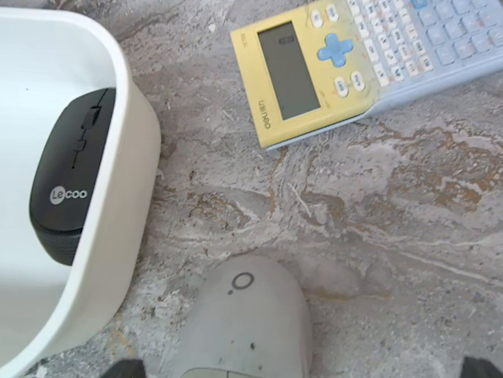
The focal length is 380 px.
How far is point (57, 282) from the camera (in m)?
0.223
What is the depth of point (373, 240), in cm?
21.4
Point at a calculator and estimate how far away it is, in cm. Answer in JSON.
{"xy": [415, 30], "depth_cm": 23.0}
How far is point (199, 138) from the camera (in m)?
0.243
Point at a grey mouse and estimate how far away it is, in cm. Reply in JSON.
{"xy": [245, 335], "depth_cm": 17.2}
